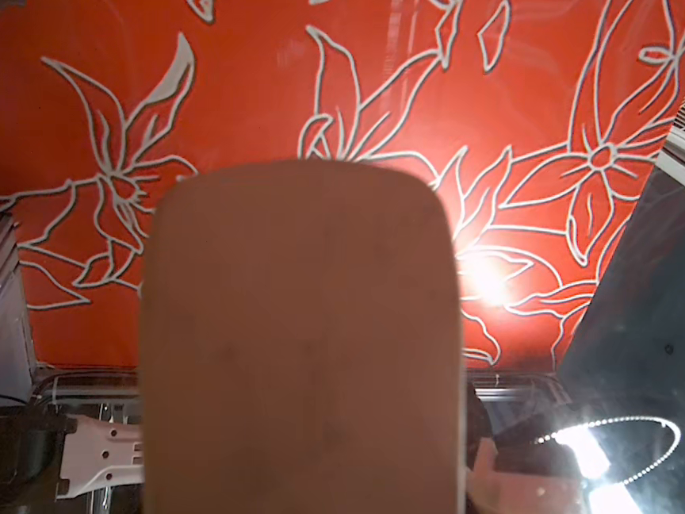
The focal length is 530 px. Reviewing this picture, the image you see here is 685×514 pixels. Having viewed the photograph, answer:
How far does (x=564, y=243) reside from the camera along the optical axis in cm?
83.7

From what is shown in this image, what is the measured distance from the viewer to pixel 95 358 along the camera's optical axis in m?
0.841

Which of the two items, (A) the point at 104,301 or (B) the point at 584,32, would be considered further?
(A) the point at 104,301

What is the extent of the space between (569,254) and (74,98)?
0.739m

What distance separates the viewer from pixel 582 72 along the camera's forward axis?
0.692 m

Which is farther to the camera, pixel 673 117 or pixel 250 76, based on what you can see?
pixel 673 117

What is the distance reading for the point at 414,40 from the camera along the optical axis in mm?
638

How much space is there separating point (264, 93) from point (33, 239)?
0.380m

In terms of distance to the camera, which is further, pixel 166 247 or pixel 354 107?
pixel 354 107

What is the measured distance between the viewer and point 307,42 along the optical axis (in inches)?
24.53

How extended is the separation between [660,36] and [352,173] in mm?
769

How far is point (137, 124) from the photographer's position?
2.138ft

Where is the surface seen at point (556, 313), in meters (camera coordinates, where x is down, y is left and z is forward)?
(0.079, -0.345, 0.913)

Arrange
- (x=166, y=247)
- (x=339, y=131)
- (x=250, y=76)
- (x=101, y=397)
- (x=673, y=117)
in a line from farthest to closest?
(x=101, y=397), (x=673, y=117), (x=339, y=131), (x=250, y=76), (x=166, y=247)

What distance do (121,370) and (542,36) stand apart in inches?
30.22

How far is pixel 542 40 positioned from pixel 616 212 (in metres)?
0.293

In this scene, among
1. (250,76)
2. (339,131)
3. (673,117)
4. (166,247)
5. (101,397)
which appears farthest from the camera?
(101,397)

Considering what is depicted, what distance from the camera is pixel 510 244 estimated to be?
0.827 metres

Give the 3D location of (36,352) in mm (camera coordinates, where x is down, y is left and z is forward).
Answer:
(135, 478, 816)

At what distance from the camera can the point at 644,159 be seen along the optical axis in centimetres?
77.7

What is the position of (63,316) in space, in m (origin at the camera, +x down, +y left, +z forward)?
(0.081, 0.424, 0.791)

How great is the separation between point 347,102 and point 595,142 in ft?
1.159

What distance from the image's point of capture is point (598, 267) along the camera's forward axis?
87.2 cm
